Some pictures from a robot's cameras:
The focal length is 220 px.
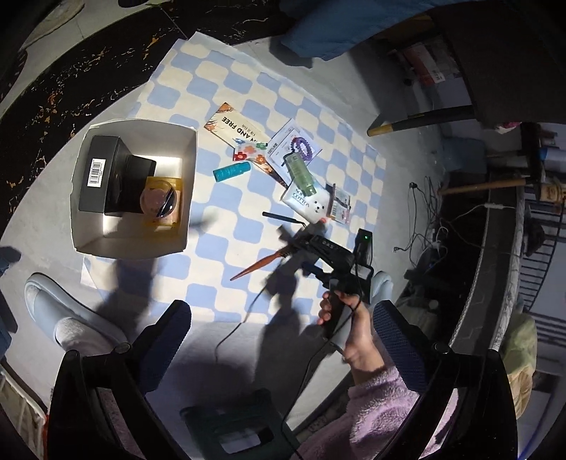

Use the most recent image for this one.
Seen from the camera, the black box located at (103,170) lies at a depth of 16.8 cm.
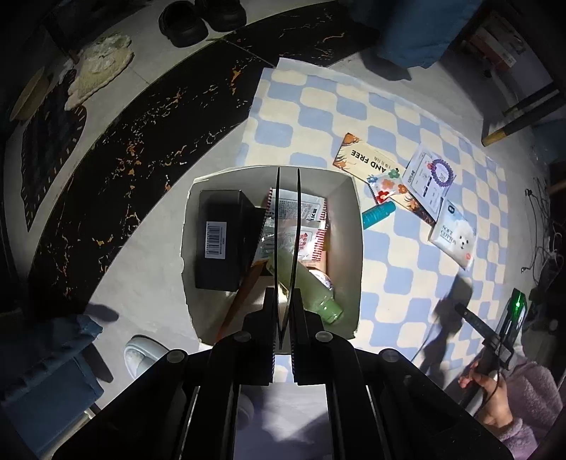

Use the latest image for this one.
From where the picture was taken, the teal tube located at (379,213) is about 31.0 cm away.
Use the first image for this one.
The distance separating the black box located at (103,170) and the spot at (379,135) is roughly 68.7 cm.
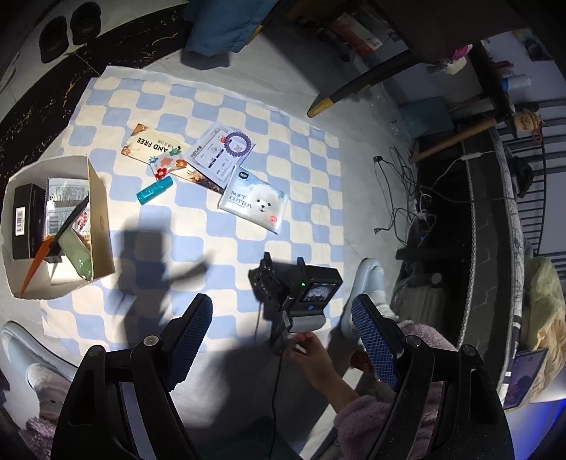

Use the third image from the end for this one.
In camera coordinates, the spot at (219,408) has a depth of 41.9 cm.
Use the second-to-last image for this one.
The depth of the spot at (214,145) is 32.9 cm.
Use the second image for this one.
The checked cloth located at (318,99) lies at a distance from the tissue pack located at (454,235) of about 35.8 cm.
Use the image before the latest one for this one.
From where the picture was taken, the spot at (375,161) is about 33.1 cm away.
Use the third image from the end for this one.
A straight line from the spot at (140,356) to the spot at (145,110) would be 36.5 cm long.
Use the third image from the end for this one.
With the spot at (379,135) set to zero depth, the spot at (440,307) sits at 9.8 cm.
